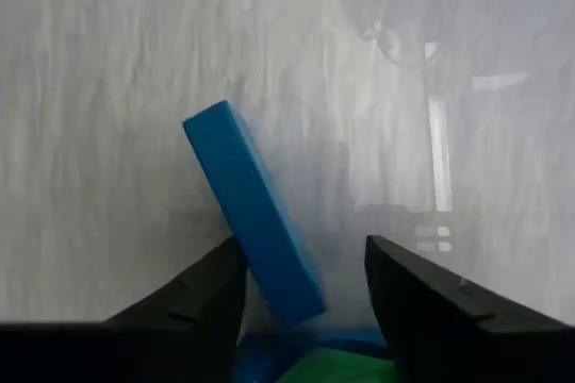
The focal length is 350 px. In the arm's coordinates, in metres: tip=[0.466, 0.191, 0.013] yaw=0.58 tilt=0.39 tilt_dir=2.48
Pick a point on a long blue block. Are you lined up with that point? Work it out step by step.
Long blue block: pixel (253, 213)
Where the gripper would land: (305, 250)
Offset right in the picture ≈ -0.013 m
Offset up in the picture ≈ 0.012 m
Picture right, in the arm's axes = (cos(yaw), sin(yaw)) = (cos(0.58), sin(0.58)) = (0.836, 0.548)
Picture up, in the arm's axes = (-sin(yaw), cos(yaw)) = (-0.548, 0.836)
Move = offset right × picture right + offset up × picture up = -0.013 × (0.836, 0.548) + 0.012 × (-0.548, 0.836) = (-0.017, 0.003) m
Target = tip + move = (0.466, 0.191) + (-0.017, 0.003) = (0.449, 0.194) m
Distance to move = √((-0.017)² + 0.003²) = 0.017 m
Lined up (within 0.02 m)? 0.017 < 0.02, so yes
